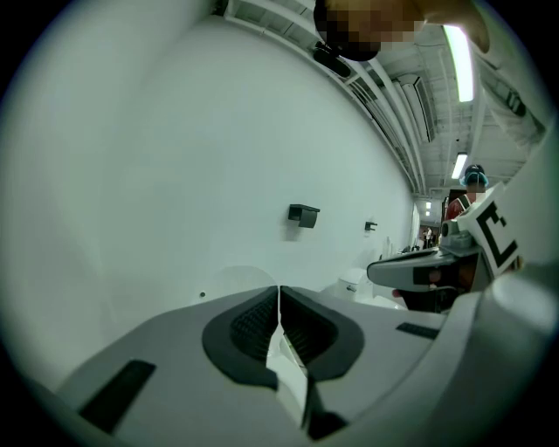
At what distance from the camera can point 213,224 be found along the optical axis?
62.0 centimetres

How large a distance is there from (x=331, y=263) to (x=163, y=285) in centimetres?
124.7

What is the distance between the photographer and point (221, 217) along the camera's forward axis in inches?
25.08

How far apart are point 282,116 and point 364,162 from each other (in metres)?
1.131

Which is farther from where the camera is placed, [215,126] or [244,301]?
[215,126]

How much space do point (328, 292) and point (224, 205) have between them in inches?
48.39

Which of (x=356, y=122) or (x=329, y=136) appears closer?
(x=329, y=136)

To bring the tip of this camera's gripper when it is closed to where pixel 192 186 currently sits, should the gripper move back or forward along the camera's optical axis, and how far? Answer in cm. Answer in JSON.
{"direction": "forward", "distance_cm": 44.0}

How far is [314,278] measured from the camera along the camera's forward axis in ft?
3.388

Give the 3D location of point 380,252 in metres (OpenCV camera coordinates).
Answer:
(1.707, 0.509, 1.842)

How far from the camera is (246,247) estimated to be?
720mm

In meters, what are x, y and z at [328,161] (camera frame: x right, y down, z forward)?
(0.415, -0.501, 0.977)

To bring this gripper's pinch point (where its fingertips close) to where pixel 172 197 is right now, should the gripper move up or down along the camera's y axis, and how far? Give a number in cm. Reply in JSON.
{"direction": "up", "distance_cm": 16.8}

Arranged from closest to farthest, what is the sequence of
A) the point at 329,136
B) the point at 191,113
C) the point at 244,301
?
the point at 244,301, the point at 191,113, the point at 329,136

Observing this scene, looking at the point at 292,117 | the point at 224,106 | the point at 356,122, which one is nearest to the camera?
the point at 224,106

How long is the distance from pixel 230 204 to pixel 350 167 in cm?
117.2

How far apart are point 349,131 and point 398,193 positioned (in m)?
2.162

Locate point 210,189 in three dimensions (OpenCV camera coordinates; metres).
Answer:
(-0.329, -0.164, 0.595)

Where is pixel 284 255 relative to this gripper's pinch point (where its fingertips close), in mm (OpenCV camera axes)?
(34, 166, 744)

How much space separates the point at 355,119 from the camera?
117.8 centimetres

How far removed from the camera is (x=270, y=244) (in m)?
0.793

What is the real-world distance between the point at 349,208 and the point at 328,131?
0.734 meters

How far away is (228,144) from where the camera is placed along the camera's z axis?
604 mm

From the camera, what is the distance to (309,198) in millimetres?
909

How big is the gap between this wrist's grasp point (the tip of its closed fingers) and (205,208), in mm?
616

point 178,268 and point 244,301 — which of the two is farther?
point 178,268

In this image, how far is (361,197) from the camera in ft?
4.253
